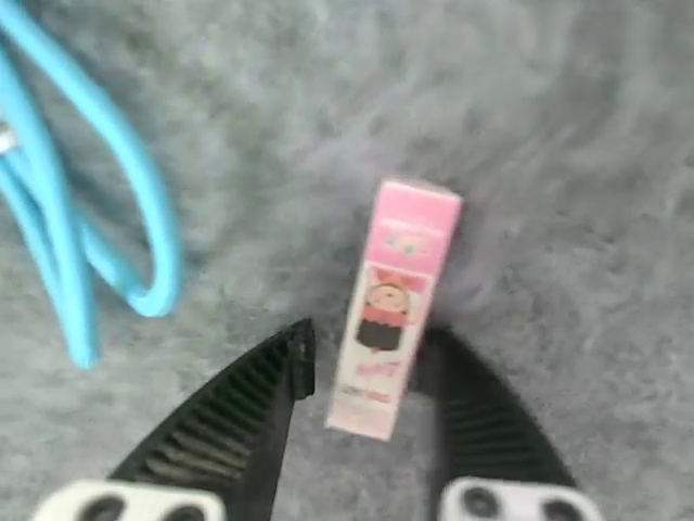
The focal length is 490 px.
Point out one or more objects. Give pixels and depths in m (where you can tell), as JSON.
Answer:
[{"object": "small pink stationery box", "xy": [396, 271], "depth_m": 0.105}, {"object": "blue cord", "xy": [161, 218]}, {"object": "grey desk", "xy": [563, 164], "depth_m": 0.114}]

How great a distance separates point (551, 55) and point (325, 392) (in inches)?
3.85

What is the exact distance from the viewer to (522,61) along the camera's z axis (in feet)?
0.351

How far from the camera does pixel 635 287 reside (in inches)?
4.87

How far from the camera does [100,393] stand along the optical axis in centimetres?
13.1

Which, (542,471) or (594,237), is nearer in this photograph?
(542,471)

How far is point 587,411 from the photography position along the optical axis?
0.135 meters

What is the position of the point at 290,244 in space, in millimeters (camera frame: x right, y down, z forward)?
(-16, -4, 119)

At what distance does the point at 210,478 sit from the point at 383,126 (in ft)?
0.258

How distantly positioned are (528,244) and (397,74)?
51 mm

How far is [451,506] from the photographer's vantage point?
72mm

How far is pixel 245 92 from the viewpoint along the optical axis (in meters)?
0.108

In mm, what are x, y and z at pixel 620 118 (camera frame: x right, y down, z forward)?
(60, -32, 111)

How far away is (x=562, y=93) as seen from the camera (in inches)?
4.30

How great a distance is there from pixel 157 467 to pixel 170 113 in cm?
7.3

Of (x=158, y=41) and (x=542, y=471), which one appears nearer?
(x=542, y=471)

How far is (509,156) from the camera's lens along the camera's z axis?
11.3 centimetres
